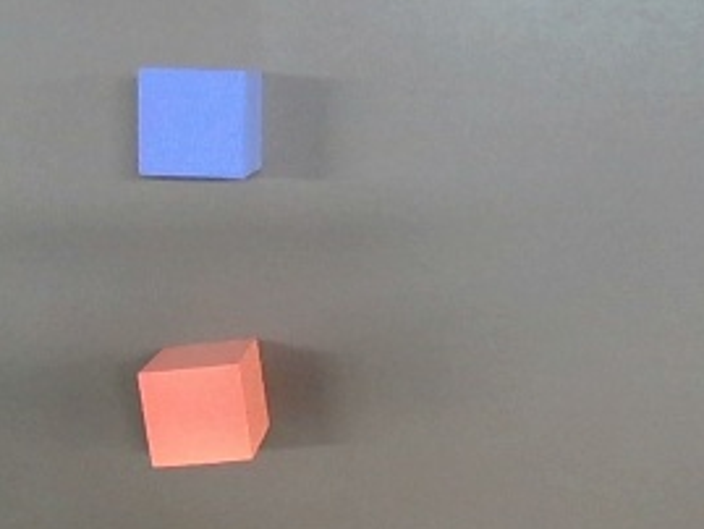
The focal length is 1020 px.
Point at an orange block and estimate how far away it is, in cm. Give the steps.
Pixel: (200, 391)
Opposite edges: (143, 411), (265, 396)
Size in the image = √((265 − 143)² + (411 − 396)²) = 123 px
True size ≈ 7.3 cm
Depth = focal length × true size ÷ size in the image = 1020 × 7.3 ÷ 123 = 60.5 cm
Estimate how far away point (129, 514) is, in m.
0.687
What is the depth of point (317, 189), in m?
0.636
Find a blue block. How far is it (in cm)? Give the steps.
Pixel: (200, 116)
Opposite edges: (140, 124), (260, 124)
Size in the image = 260 − 140 = 120 px
True size ≈ 6.7 cm
Depth = focal length × true size ÷ size in the image = 1020 × 6.7 ÷ 120 = 57.0 cm
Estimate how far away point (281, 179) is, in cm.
63.5
